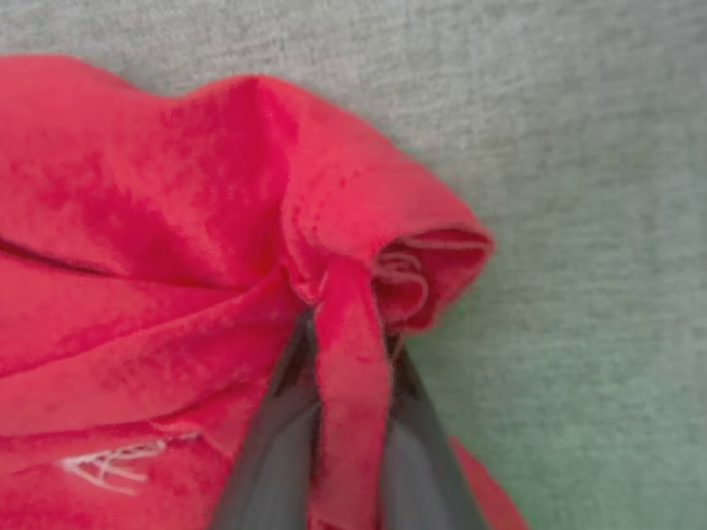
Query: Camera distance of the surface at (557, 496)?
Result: 9.2 centimetres
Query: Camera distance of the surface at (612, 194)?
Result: 8.6 centimetres
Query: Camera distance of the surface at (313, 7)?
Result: 9.0 centimetres
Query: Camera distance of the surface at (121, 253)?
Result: 9.4 centimetres
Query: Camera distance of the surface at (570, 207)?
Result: 8.7 centimetres
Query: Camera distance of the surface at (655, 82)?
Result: 8.4 centimetres
